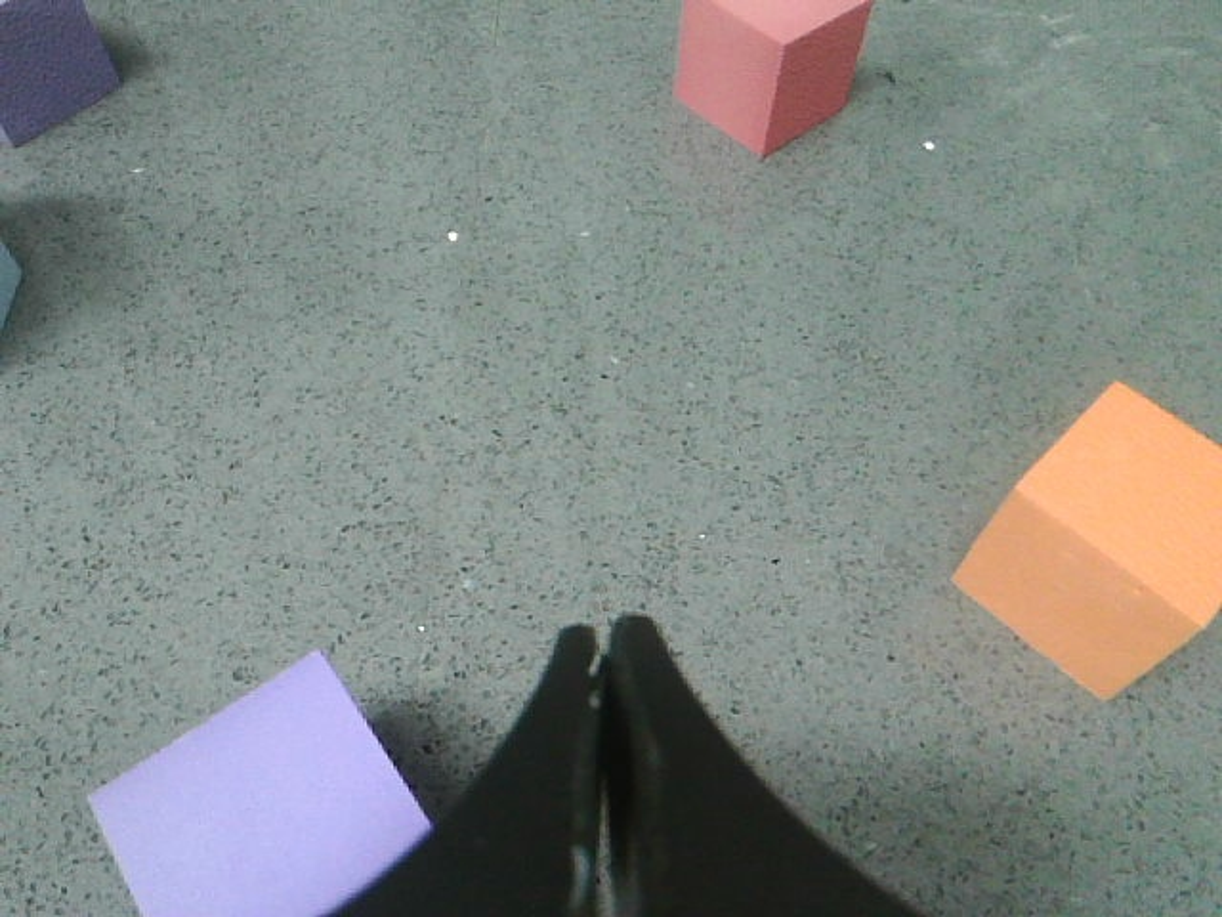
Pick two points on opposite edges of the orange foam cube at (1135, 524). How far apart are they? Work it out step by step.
Physical size ≈ 8.3 cm
Edges: (1036, 649), (1206, 437)
Size in the image = √((1206 - 1036)² + (649 - 437)²) = 272 px
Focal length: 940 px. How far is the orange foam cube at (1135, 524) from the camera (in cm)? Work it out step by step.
Distance = focal length · physical size / size in the image = 940 · 8.3 / 272 = 28.7 cm
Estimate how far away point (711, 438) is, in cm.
35.8
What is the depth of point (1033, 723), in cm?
30.0
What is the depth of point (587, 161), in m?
0.45
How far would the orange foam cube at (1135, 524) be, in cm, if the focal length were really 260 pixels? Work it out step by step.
Distance = focal length · physical size / size in the image = 260 · 8.3 / 272 = 7.9 cm
